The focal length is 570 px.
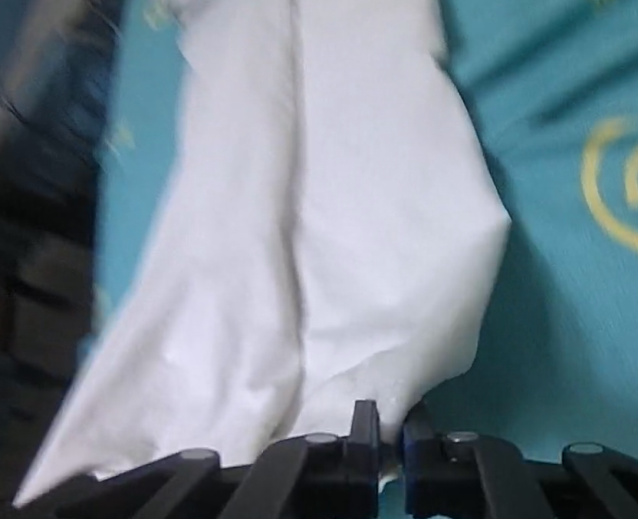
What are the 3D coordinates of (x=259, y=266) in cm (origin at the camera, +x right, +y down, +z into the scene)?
(-3.4, 0.4, 32.4)

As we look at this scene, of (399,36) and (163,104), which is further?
(163,104)

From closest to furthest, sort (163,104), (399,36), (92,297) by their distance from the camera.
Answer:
1. (399,36)
2. (163,104)
3. (92,297)

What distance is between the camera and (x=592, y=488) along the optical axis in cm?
7.1

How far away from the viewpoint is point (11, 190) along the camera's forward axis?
904 millimetres

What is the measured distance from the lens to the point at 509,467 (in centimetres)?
8.2

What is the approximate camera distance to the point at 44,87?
1012 mm

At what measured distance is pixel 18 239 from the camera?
130.1 cm

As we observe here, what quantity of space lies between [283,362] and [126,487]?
7.83 inches

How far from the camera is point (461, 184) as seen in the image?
260mm

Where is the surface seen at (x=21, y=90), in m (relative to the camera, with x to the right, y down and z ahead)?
(-0.621, -0.345, 1.028)

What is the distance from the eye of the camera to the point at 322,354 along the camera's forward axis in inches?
10.66

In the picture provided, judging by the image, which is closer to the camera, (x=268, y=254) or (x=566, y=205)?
(x=566, y=205)

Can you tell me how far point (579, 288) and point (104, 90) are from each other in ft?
3.53

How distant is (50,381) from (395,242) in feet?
4.52

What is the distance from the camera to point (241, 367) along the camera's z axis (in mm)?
293

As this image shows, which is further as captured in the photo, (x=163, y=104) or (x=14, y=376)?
(x=14, y=376)

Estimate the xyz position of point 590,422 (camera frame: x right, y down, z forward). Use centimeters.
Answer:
(10.6, 6.5, 20.1)

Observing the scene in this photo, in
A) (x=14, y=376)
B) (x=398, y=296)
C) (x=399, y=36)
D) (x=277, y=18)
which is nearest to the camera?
(x=398, y=296)

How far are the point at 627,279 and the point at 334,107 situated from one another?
0.657ft

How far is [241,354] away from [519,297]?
0.15 metres

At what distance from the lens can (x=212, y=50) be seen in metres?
0.47

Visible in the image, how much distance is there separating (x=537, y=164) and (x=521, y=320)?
0.08 meters
